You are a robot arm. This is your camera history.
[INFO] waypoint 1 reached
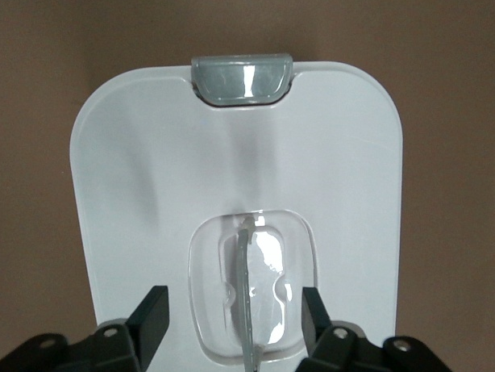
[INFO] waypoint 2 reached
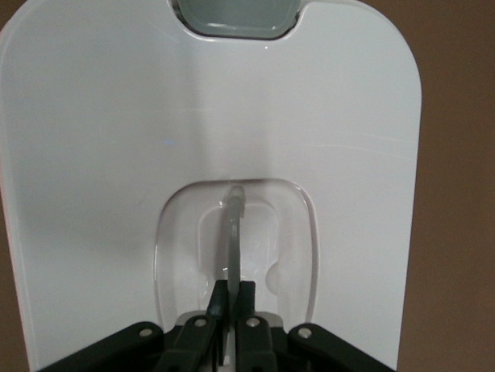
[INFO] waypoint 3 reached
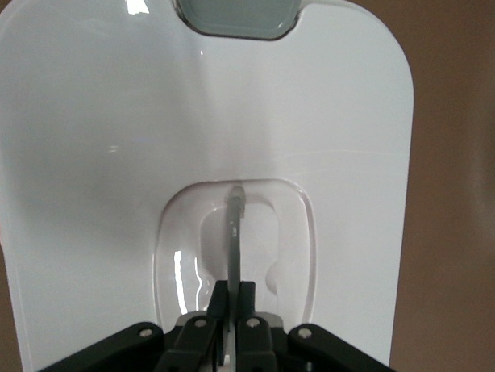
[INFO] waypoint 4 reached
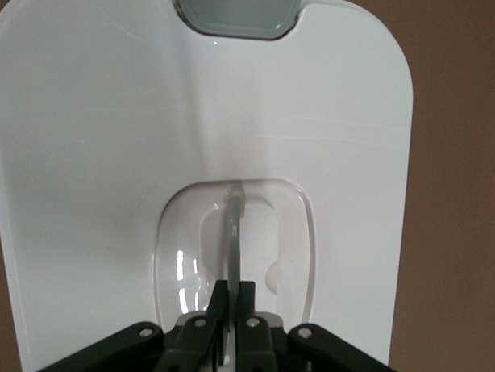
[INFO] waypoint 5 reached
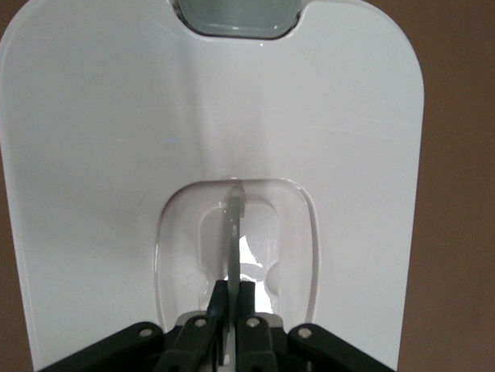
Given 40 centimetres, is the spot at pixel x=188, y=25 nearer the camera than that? Yep
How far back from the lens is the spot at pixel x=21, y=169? 16.6 centimetres
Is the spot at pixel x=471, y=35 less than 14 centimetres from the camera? Nope
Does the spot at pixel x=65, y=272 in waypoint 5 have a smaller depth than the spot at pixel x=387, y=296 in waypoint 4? Yep
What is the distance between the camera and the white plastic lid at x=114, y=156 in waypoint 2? 16.3 centimetres
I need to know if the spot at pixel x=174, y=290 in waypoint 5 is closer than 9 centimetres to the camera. Nope
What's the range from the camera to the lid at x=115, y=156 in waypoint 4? 18.6 centimetres
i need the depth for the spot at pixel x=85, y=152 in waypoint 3 18.7 centimetres
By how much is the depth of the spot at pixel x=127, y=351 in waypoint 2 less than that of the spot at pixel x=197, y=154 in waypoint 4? 10.2 centimetres
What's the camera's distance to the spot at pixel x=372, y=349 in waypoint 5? 21.9 centimetres
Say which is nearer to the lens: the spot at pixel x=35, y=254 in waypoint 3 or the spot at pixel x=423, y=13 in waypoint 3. The spot at pixel x=35, y=254 in waypoint 3
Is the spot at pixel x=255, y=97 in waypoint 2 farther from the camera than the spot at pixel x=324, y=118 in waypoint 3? Nope
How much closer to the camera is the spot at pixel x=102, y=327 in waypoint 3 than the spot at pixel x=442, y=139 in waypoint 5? 16.4 centimetres
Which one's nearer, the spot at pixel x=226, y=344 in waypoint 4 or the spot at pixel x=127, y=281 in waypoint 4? The spot at pixel x=226, y=344 in waypoint 4
